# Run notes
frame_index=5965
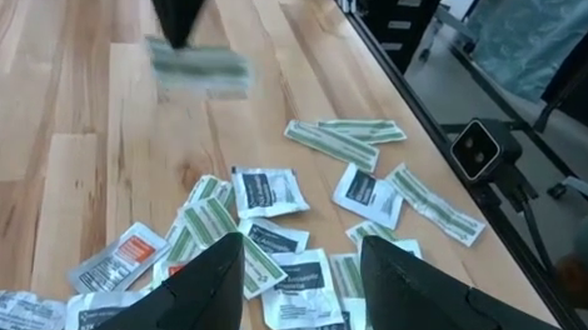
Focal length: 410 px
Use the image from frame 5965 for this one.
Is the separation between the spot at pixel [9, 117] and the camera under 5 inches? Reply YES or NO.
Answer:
NO
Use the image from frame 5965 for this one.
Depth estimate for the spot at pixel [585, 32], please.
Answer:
Maybe 81.8 inches.
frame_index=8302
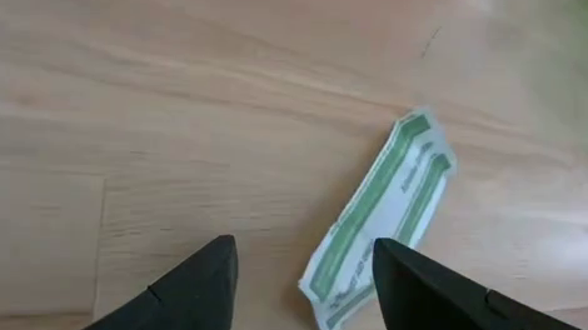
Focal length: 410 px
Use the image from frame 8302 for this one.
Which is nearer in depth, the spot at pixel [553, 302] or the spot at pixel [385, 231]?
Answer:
That would be the spot at pixel [385, 231].
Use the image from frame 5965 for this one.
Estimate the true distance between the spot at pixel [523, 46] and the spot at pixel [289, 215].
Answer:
My estimate is 93.5 inches.
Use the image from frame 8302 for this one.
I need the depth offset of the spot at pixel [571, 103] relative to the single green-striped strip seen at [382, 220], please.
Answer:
It's 3.3 inches farther away.
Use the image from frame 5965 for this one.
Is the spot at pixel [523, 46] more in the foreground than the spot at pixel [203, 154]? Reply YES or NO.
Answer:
NO
